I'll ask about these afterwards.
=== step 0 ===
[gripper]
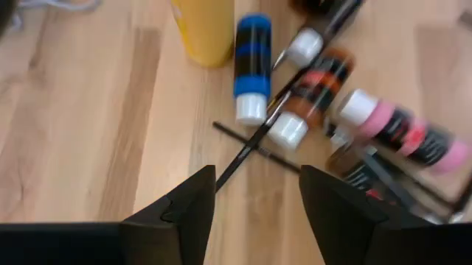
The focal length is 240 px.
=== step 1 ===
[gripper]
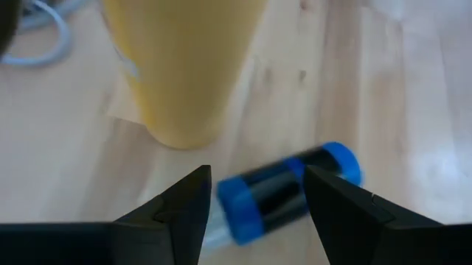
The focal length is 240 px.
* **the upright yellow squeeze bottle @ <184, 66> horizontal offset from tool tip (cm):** left: 3
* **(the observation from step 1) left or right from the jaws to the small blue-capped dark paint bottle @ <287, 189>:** right
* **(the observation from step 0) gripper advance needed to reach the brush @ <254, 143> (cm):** 10
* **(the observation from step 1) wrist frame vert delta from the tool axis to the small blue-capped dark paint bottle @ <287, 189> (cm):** down: 1
